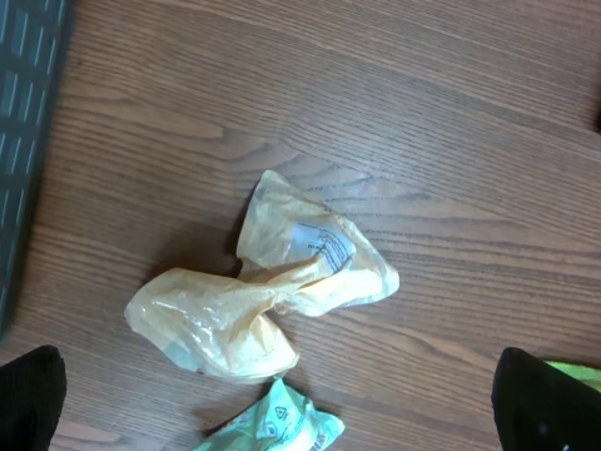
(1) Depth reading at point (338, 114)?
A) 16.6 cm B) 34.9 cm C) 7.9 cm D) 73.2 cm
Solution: B)
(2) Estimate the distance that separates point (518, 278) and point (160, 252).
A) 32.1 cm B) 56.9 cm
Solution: A)
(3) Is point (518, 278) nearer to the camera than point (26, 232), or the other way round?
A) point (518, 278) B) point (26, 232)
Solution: B)
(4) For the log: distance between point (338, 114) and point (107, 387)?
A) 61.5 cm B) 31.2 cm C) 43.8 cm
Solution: B)
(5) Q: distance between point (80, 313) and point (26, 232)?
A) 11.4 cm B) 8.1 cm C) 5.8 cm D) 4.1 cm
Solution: B)
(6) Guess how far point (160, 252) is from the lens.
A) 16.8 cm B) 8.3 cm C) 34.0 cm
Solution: C)
